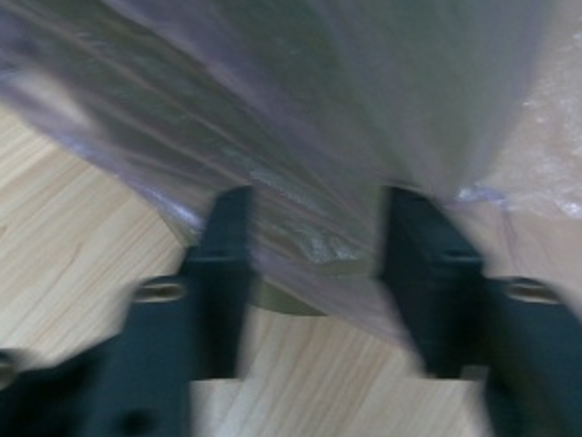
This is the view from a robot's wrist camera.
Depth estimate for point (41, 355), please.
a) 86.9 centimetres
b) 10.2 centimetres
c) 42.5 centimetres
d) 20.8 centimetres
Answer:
d) 20.8 centimetres
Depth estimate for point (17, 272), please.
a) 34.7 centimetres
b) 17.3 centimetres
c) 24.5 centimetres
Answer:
c) 24.5 centimetres
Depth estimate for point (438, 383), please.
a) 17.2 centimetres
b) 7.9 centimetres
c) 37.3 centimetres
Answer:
a) 17.2 centimetres
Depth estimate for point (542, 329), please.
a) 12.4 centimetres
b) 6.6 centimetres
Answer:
b) 6.6 centimetres
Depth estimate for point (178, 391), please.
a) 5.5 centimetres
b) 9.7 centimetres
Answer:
a) 5.5 centimetres
